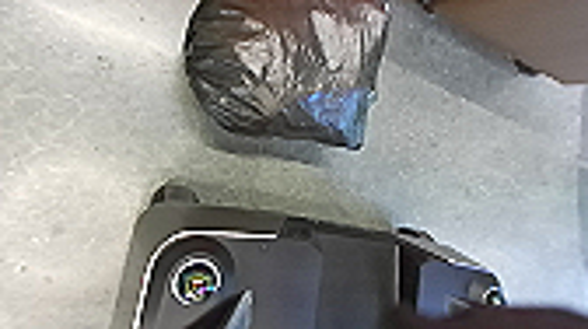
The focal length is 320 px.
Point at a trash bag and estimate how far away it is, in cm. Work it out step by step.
Position in the image: (281, 71)
Endpoints: (188, 50), (376, 76)
Apparent span = sqrt((376 - 188)^2 + (76 - 50)^2) = 190 px
True span: about 31.4 cm
Distance from the camera = focal length * true span / apparent span = 320 * 31.4 / 190 = 52.9 cm
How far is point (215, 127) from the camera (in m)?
0.656
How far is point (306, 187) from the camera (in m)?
0.749
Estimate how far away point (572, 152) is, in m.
1.261
